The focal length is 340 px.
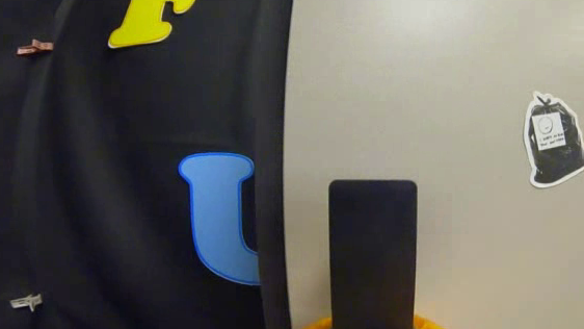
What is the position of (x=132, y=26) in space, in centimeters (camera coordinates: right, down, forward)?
(-41.5, -37.2, 69.5)

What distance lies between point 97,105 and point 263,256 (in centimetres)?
73.6

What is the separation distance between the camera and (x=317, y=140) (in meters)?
0.15

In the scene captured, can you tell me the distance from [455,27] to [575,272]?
160 millimetres

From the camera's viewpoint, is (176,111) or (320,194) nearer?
(320,194)

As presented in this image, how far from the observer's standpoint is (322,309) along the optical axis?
0.465ft

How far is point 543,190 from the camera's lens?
12.6 centimetres

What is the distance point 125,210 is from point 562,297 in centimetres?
74.2

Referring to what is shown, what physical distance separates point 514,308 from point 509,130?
0.339 ft

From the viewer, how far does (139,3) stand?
27.50 inches

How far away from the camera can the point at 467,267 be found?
13.3 cm

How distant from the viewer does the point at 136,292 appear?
651 mm

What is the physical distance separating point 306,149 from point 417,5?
0.10 metres

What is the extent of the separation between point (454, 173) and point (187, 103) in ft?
2.00

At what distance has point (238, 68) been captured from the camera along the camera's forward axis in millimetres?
643

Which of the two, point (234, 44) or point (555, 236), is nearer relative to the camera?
point (555, 236)

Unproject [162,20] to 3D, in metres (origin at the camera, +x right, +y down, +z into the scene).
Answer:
(-0.325, -0.374, 0.683)

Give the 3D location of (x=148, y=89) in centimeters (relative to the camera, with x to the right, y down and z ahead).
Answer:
(-32.4, -18.2, 67.2)

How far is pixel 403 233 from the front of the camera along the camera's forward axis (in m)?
0.11

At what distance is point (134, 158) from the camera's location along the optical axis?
66.4 centimetres
